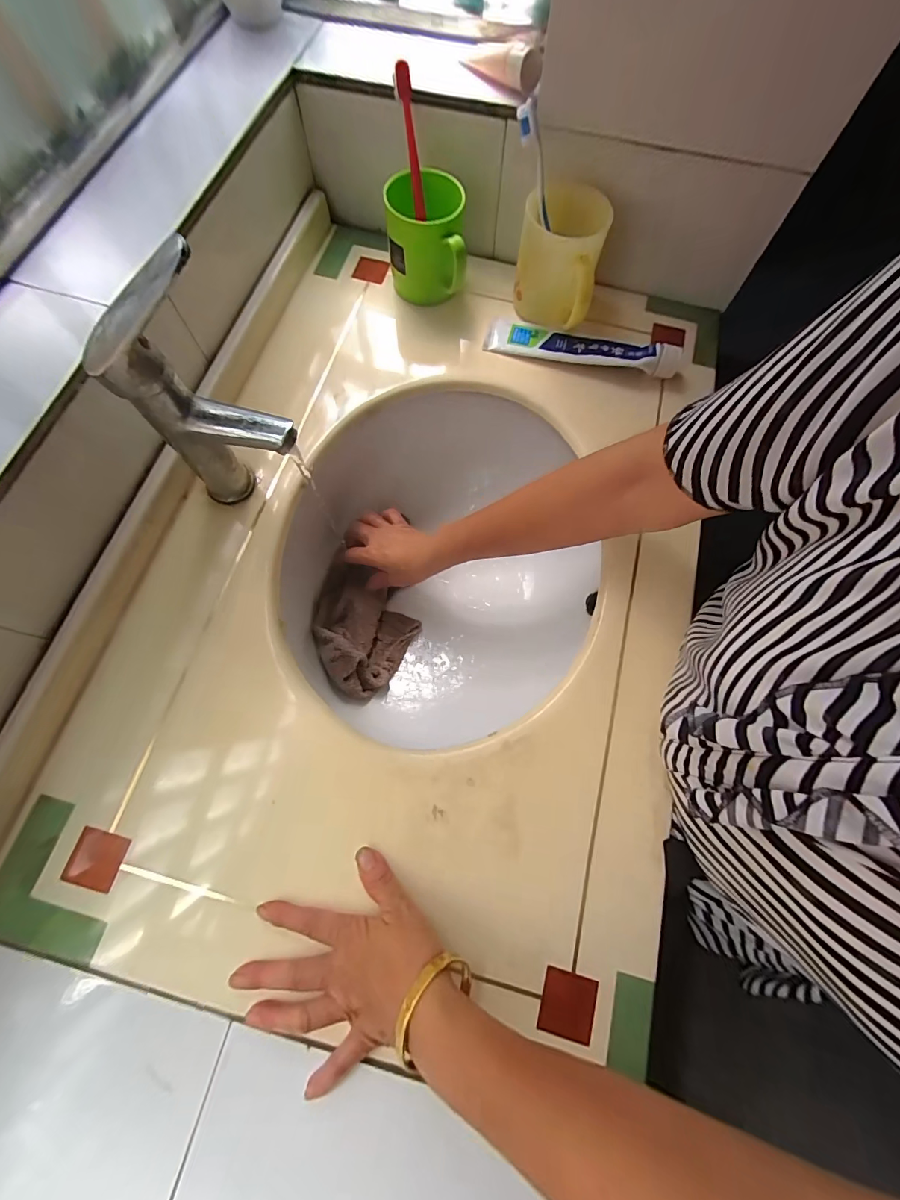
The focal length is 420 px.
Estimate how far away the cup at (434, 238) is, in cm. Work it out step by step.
Opposite edges: (423, 168), (426, 306)
Physical span ~ 15.7 cm
Span in pixels = sqrt((426 - 423)**2 + (306 - 168)**2) = 138 px
Distance = focal length * physical span / span in pixels = 420 * 15.7 / 138 = 47.8 cm
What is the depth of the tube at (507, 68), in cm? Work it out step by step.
Opposite edges: (462, 60), (539, 80)
Physical span ~ 7.8 cm
Span in pixels = sqrt((539 - 462)**2 + (80 - 60)**2) = 80 px
Distance = focal length * physical span / span in pixels = 420 * 7.8 / 80 = 41.0 cm
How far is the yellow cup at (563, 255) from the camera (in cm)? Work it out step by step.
Opposite edges: (577, 182), (540, 327)
Physical span ~ 16.6 cm
Span in pixels = sqrt((577 - 540)**2 + (327 - 182)**2) = 150 px
Distance = focal length * physical span / span in pixels = 420 * 16.6 / 150 = 46.5 cm
